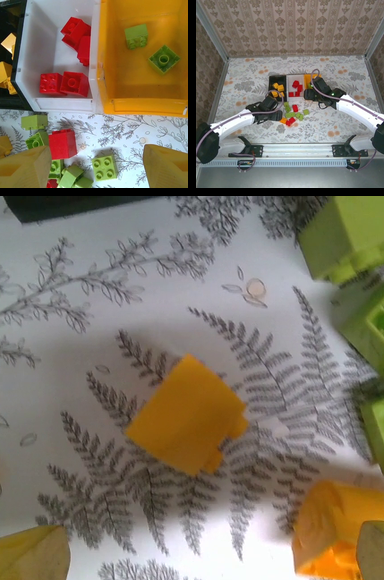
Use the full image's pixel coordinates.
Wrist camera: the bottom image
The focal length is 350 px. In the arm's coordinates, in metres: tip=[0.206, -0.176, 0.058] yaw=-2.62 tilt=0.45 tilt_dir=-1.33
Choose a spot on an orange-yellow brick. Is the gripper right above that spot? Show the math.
Orange-yellow brick: at (184, 425)
Spot straight below the gripper: (196, 495)
Offset right in the picture ≈ -0.006 m
Offset up in the picture ≈ 0.030 m
Picture right, in the arm's axes = (cos(yaw), sin(yaw)) = (cos(-2.62), sin(-2.62)) = (-0.867, -0.498)
Picture up, in the arm's axes = (-sin(yaw), cos(yaw)) = (0.498, -0.867)
Move = offset right × picture right + offset up × picture up = -0.006 × (-0.867, -0.498) + 0.030 × (0.498, -0.867) = (0.020, -0.023) m
Goal = tip + move = (0.206, -0.176) + (0.020, -0.023) = (0.226, -0.199) m
Length of the move = √(0.020² + (-0.023)²) = 0.030 m
Lined up (within 0.02 m)? 0.030 ≥ 0.02, so no
